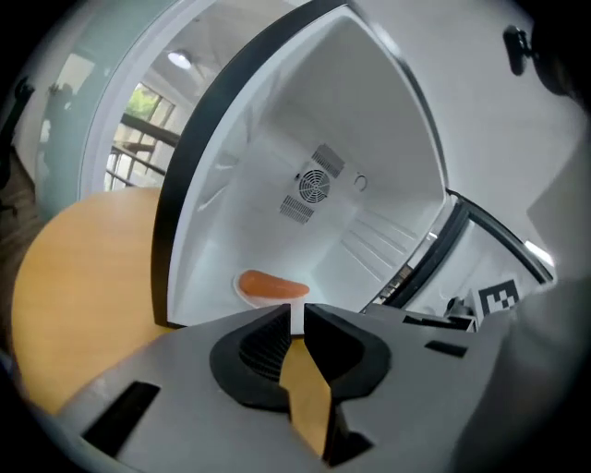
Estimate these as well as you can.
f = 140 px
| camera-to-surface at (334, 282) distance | 390 mm |
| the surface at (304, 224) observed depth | 372 mm |
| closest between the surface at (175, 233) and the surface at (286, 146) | the surface at (175, 233) |
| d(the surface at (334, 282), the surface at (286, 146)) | 374 mm |
